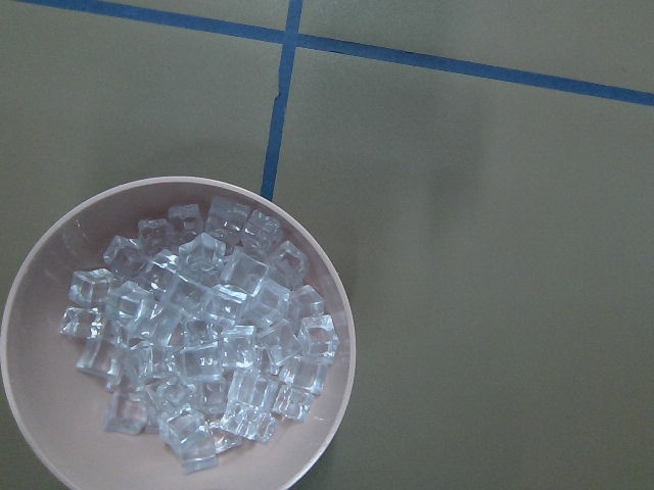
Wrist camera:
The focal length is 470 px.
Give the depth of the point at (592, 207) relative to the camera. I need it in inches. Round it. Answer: Around 15 inches.
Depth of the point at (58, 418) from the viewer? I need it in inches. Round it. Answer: The depth is 12 inches.
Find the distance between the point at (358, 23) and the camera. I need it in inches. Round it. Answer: Depth: 14 inches.
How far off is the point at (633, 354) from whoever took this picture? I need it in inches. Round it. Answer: 15 inches from the camera.
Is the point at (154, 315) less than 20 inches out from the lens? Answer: Yes
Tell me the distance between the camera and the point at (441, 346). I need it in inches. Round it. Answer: Its depth is about 15 inches.
